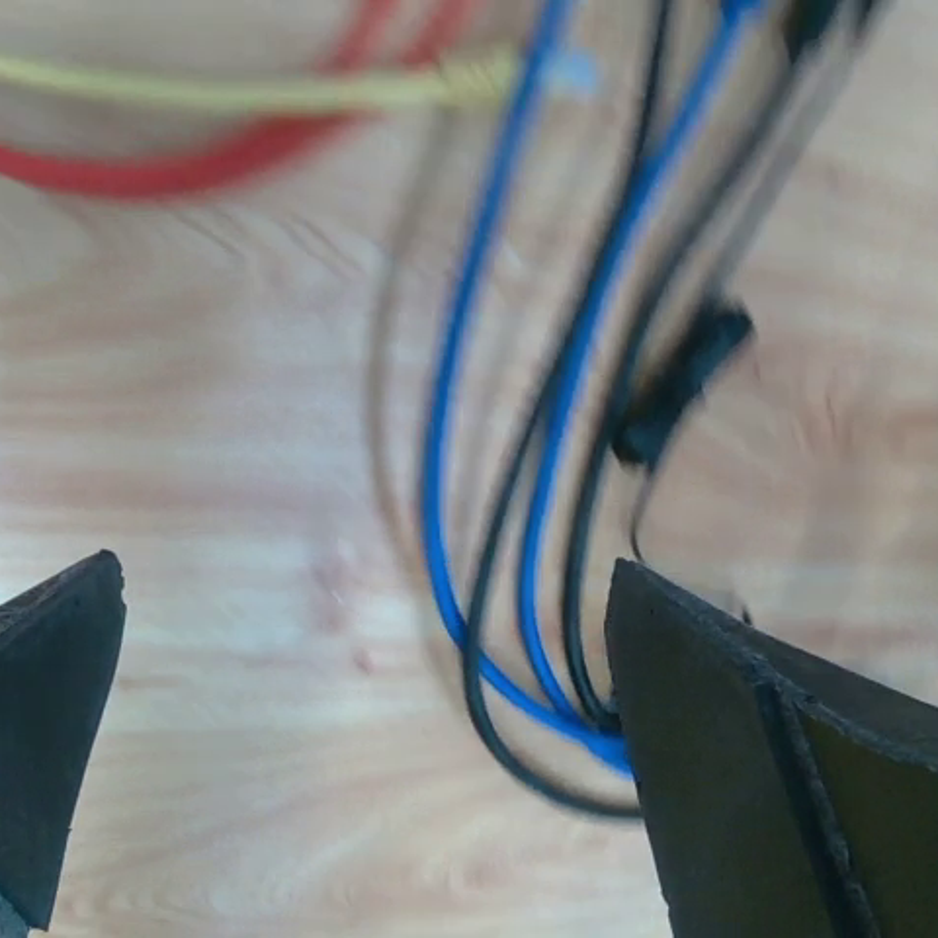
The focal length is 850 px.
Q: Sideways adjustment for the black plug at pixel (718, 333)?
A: Right 0.120 m.
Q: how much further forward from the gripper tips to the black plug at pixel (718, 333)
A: 0.138 m.
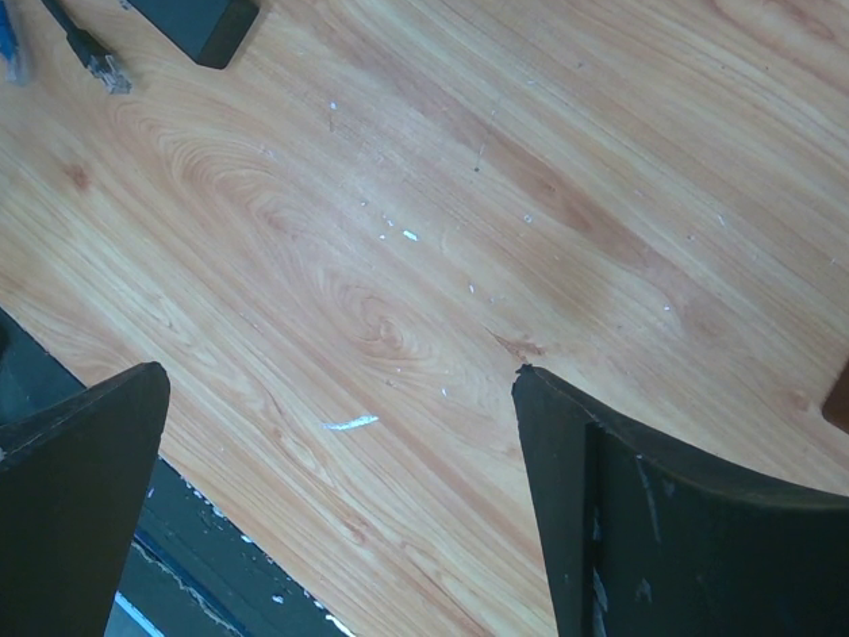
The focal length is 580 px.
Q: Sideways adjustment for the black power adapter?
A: Left 0.063 m.
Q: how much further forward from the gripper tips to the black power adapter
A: 0.186 m.
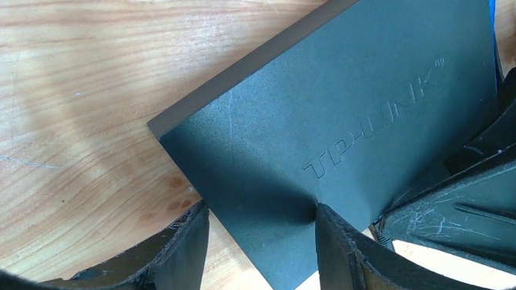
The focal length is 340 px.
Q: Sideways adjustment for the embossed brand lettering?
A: Right 0.054 m.
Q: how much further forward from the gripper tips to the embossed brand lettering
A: 0.033 m.
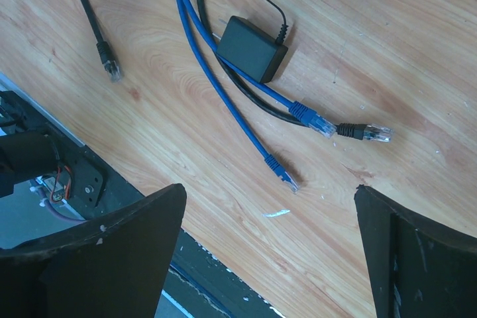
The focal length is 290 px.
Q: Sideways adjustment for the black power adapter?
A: Left 0.018 m.
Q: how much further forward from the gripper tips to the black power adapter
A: 0.134 m.
